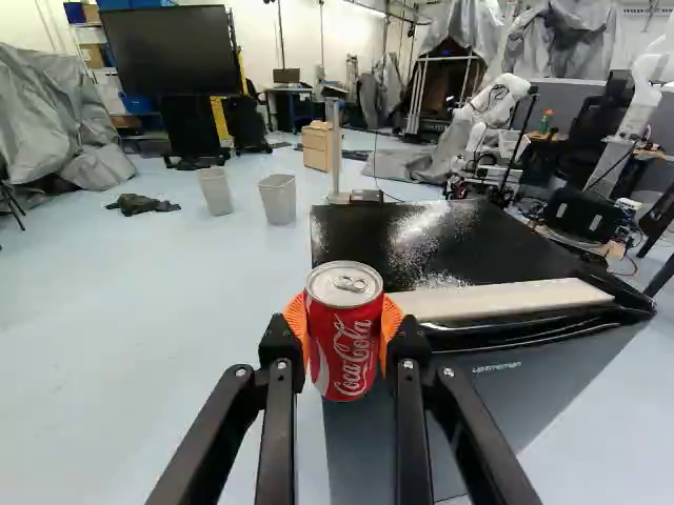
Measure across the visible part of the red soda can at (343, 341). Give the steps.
Actual size: about 12.0 cm
Opposite edges: (343, 261), (343, 401)
Apparent size = 401 - 261 = 140 px
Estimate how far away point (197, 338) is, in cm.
124.0
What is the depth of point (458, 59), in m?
3.930
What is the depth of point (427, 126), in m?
5.338
